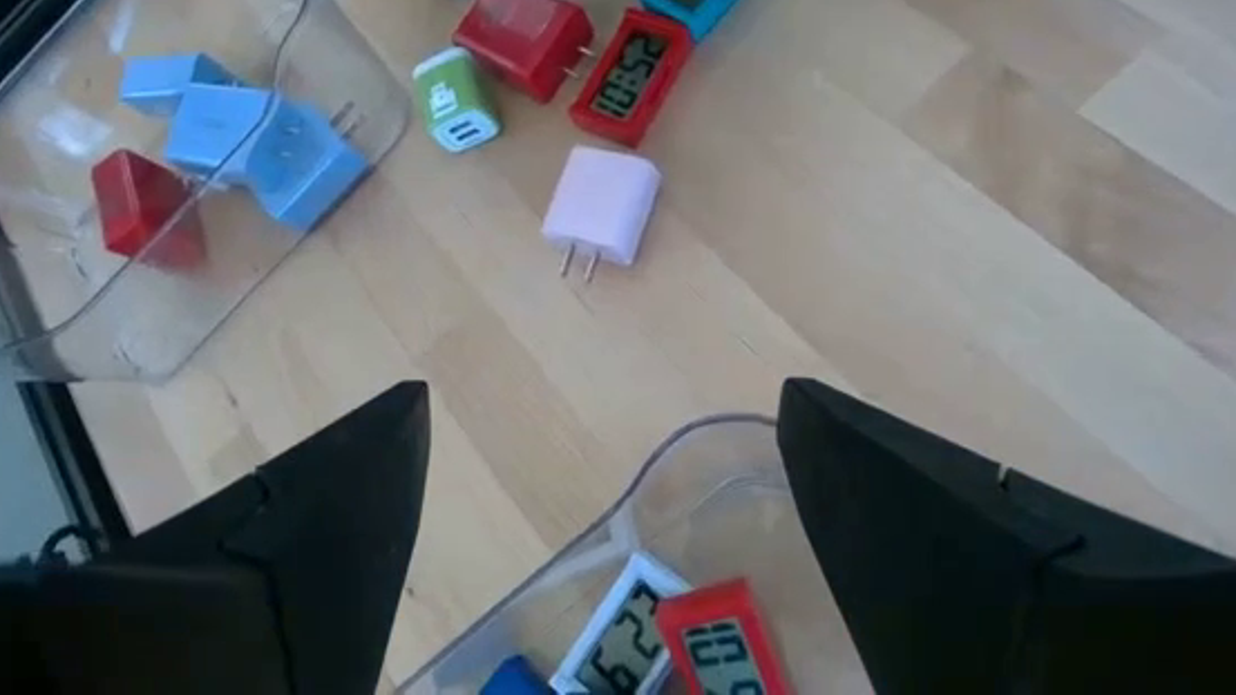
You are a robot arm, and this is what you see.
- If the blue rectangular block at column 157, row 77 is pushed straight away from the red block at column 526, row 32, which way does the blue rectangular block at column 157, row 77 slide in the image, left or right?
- Left.
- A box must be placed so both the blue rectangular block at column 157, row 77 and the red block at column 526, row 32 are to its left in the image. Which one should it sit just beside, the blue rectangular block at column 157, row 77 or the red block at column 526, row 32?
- The red block.
